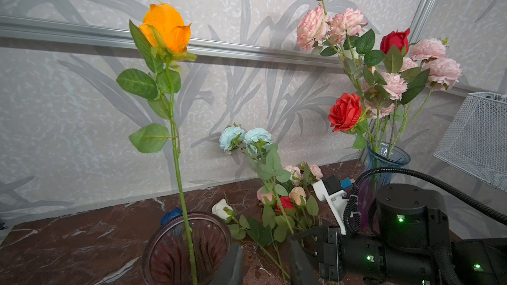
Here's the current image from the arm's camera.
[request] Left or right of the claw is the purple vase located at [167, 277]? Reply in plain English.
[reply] To line up with the purple vase located at [167, 277], the gripper must shift left.
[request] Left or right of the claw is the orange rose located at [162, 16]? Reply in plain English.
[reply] To line up with the orange rose located at [162, 16], the gripper must shift left.
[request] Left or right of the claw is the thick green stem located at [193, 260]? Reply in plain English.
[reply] To line up with the thick green stem located at [193, 260], the gripper must shift left.
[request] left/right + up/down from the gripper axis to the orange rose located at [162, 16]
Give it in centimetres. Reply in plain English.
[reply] The alignment correction needed for the orange rose located at [162, 16] in the gripper's own frame is 13.1 centimetres to the left and 12.0 centimetres up.
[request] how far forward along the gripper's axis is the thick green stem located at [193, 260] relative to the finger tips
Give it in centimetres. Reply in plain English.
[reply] Projected onto the approach axis, the distance from the fingertips to the thick green stem located at [193, 260] comes to 9.9 centimetres.
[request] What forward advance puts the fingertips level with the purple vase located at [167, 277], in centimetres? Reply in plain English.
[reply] The remaining forward travel before the fingers are even with the purple vase located at [167, 277] is 7.2 centimetres.
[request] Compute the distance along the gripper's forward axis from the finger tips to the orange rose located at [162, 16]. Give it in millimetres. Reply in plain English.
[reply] The remaining forward travel before the fingers are even with the orange rose located at [162, 16] is 227 millimetres.
